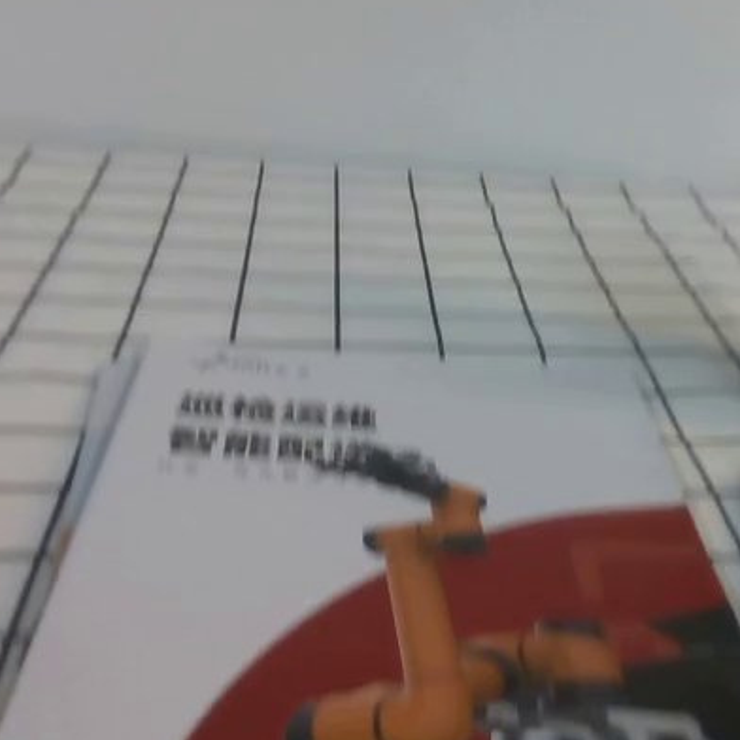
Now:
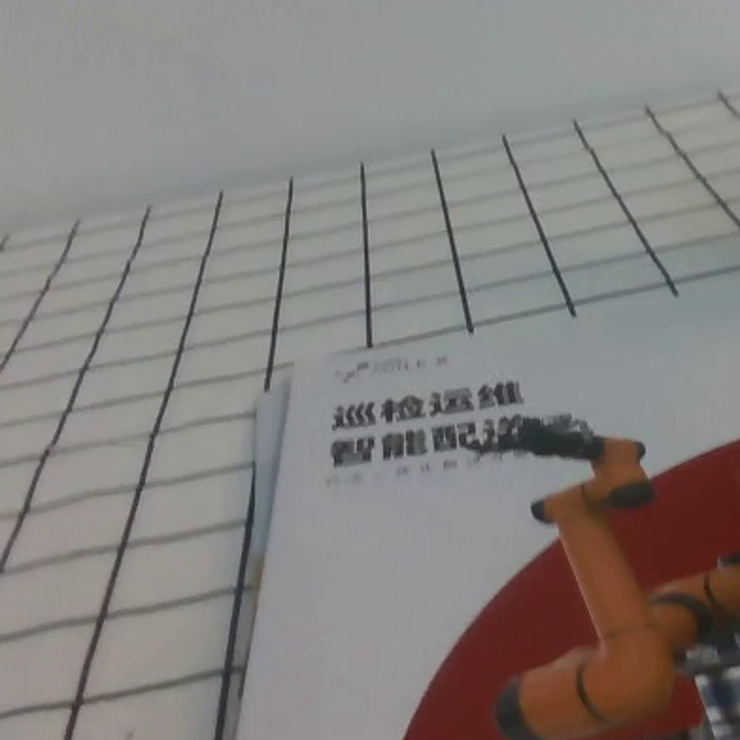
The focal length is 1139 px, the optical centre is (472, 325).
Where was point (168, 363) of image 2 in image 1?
[13, 310]
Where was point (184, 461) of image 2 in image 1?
[8, 412]
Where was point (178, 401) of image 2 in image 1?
[15, 350]
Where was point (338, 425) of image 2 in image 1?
[183, 412]
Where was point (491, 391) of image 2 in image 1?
[347, 413]
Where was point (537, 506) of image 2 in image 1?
[369, 535]
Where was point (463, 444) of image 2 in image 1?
[308, 458]
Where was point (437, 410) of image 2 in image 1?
[288, 419]
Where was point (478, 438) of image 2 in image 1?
[324, 456]
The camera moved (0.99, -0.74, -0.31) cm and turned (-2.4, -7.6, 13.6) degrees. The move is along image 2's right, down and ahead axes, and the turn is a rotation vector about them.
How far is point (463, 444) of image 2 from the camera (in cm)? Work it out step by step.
Same point in image 1: (308, 458)
Lens distortion: small
Corrected for the turn = (308, 458) rotated by (2.4, 7.6, -13.6) degrees = (489, 426)
Parallax in x = 489 - 463 = 26 px
Pixels from centre = 489 - 472 = 17 px
Depth = (focal length * move right - pixels from centre * move ahead) / parallax = (1139 * 0.99 - 17 * (-0.31)) / 26 = (1127.61 - (-5.27)) / 26 = 1132.88 / 26 = 43.6 cm
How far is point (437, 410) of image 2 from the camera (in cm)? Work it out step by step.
Same point in image 1: (288, 419)
Lens distortion: small
Corrected for the turn = (288, 419) rotated by (2.4, 7.6, -13.6) degrees = (461, 393)
Parallax in x = 461 - 437 = 24 px
Pixels from centre = 461 - 472 = -11 px
Depth = (focal length * move right - pixels from centre * move ahead) / parallax = (1139 * 0.99 - (-11) * (-0.31)) / 24 = (1127.61 - 3.41) / 24 = 1124.2 / 24 = 46.8 cm
